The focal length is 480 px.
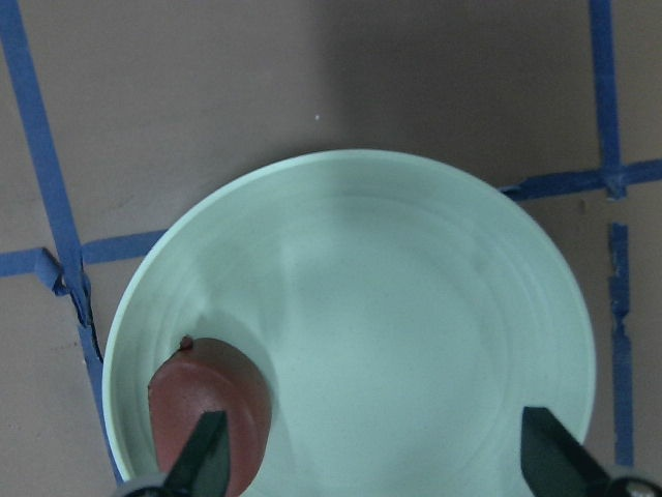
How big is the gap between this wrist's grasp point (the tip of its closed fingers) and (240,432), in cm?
4.9

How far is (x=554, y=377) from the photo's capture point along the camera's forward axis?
0.695 ft

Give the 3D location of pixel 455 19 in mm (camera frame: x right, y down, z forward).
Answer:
(50, -95, 197)

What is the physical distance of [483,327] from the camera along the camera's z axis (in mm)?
216

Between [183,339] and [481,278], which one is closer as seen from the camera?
[183,339]

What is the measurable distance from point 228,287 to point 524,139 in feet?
0.47

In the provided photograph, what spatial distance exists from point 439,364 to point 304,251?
0.08 meters

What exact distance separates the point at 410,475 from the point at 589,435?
9.4 centimetres

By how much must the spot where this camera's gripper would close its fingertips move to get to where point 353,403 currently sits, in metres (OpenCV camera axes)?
(-0.004, 0.011, 0.055)

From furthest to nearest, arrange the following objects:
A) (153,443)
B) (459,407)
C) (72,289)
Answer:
(459,407)
(72,289)
(153,443)

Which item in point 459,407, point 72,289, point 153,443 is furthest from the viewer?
point 459,407

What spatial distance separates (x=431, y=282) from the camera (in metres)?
0.21

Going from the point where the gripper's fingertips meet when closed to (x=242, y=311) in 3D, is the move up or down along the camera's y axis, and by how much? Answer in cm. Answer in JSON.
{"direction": "up", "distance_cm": 3.2}

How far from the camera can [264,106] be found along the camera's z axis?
0.634 feet

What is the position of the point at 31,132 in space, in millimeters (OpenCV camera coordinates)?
(-117, -46, 185)

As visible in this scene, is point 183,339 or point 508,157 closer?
point 183,339

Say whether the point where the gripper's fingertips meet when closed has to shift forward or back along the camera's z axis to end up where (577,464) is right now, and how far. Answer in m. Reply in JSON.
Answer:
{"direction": "back", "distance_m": 0.047}

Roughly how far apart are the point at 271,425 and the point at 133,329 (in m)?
0.07

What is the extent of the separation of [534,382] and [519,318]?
0.03 m

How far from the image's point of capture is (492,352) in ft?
0.72

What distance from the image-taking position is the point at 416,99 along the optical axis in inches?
7.87

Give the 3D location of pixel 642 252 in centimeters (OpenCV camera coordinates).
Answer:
(14.5, 0.1, 22.5)

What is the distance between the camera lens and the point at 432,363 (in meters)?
0.22

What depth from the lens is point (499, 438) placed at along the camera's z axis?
22.4 cm

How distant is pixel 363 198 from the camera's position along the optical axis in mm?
196

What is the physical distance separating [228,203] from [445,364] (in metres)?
0.12

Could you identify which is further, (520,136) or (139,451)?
(520,136)
